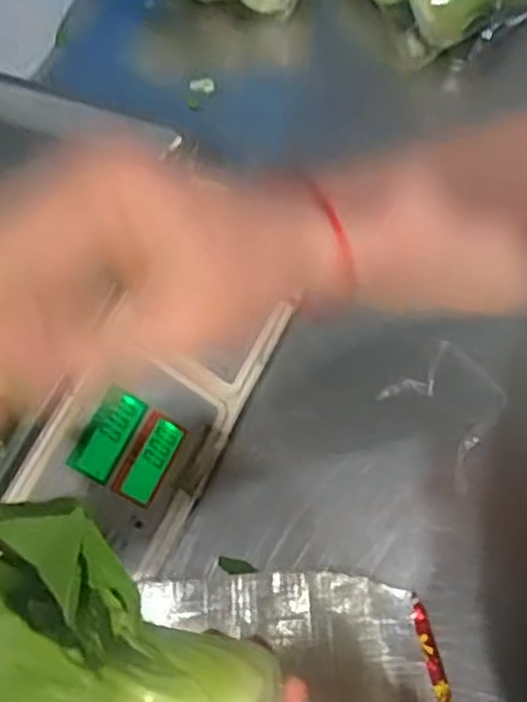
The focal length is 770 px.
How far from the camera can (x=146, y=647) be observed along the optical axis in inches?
11.14

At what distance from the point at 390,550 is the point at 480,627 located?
0.074 metres

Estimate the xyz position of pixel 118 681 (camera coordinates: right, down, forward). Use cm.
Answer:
(-5.1, 11.8, 26.6)

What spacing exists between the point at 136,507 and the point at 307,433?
0.125 m

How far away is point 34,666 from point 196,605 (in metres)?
0.212

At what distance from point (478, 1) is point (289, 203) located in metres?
0.504

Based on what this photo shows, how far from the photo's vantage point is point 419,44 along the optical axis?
2.211 ft

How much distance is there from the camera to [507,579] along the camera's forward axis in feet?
1.484

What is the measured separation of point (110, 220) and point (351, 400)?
33.9 cm

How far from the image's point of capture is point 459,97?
2.266 ft

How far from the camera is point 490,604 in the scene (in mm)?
446

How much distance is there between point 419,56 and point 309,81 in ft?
0.346

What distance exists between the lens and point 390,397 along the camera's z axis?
1.745 ft

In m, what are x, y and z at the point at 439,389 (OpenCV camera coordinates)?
(0.124, 0.029, 0.525)

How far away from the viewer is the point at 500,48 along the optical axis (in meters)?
0.693

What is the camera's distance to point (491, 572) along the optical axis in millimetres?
457

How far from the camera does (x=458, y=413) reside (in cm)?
51.5

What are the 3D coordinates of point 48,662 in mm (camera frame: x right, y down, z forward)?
(-75, 111, 269)
